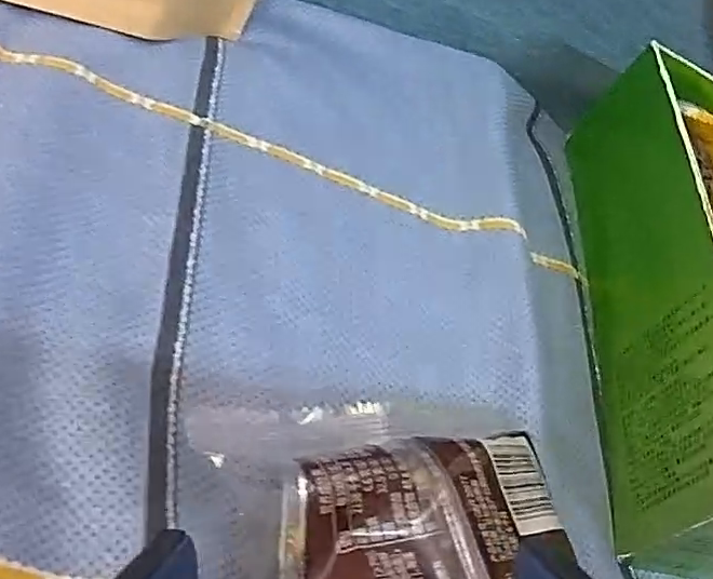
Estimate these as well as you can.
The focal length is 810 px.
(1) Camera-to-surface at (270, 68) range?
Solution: About 11.5 inches.
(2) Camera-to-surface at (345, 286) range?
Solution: About 9.6 inches.
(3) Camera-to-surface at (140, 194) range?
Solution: About 8.9 inches.
